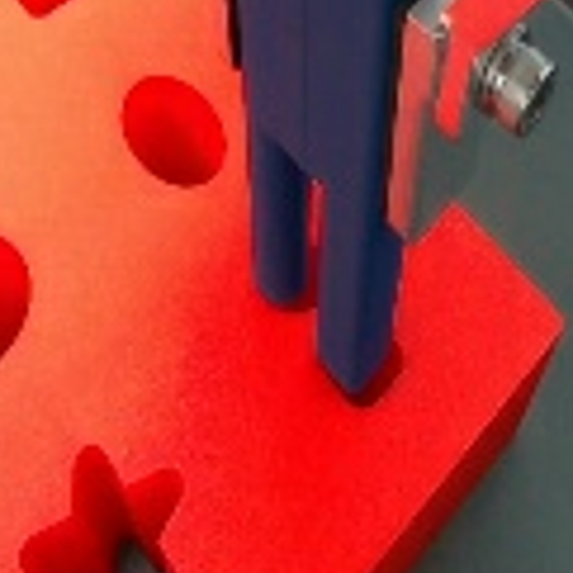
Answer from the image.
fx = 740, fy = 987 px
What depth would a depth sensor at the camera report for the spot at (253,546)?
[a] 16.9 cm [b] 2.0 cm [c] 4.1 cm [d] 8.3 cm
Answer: a
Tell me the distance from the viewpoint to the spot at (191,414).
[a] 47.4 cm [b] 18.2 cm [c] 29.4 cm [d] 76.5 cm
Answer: b
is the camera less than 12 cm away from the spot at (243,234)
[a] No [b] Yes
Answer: a
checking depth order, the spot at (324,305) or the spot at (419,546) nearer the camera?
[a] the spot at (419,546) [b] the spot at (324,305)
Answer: b
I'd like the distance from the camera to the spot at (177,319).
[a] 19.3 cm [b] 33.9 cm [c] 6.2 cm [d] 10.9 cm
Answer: a
